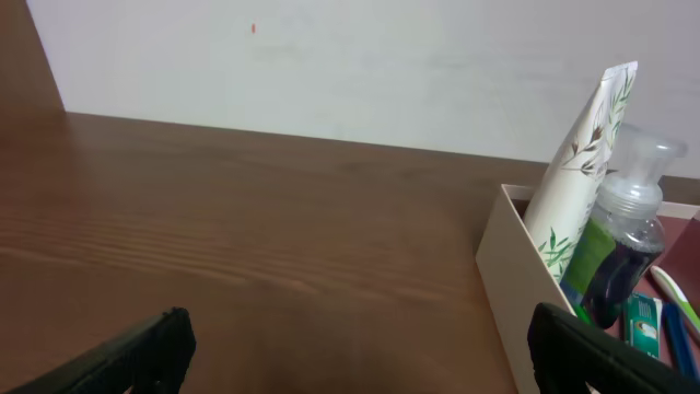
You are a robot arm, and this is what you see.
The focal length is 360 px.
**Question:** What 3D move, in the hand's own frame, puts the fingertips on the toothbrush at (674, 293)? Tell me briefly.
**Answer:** Shift 30.6cm to the right, 15.7cm down and 19.1cm forward.

